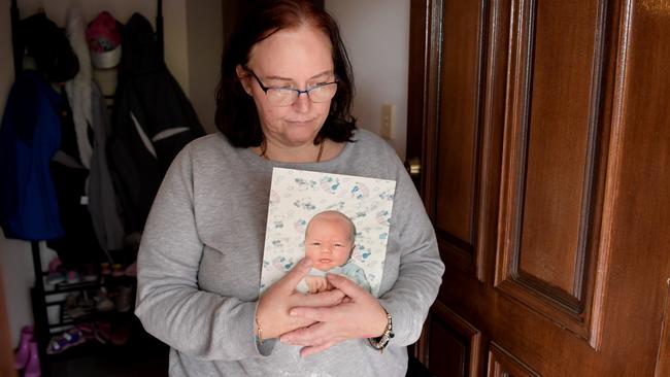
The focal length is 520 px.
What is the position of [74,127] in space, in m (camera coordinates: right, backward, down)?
(-1.19, -2.36, -0.28)

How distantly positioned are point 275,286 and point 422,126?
26.9 inches

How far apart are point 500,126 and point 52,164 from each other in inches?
79.8

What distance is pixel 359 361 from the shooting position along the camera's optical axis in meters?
0.90

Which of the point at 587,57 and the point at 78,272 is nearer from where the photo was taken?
the point at 587,57

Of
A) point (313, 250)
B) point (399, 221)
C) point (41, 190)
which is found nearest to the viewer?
point (313, 250)

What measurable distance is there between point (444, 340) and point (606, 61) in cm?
78

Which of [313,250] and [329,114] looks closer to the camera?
[313,250]

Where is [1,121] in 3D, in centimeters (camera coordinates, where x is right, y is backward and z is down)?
(-142, -219, -29)

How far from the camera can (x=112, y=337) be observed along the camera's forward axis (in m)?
2.50

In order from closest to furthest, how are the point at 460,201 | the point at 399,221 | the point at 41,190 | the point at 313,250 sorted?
the point at 313,250 → the point at 399,221 → the point at 460,201 → the point at 41,190

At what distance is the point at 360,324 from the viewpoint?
797mm

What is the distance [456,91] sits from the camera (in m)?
1.16

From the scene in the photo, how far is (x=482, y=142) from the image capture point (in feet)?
3.47

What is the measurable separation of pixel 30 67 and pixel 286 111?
2.08 metres

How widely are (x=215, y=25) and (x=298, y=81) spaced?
235 centimetres

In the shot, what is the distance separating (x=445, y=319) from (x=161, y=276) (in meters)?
0.72

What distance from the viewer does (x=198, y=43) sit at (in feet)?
9.48

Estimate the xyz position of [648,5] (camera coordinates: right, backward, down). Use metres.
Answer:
(0.42, -0.69, -0.24)

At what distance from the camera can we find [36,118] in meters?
2.20

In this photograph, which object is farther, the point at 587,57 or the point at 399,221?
the point at 399,221

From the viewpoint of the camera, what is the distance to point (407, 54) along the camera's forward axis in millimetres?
1400

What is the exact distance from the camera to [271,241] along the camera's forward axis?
2.55 feet
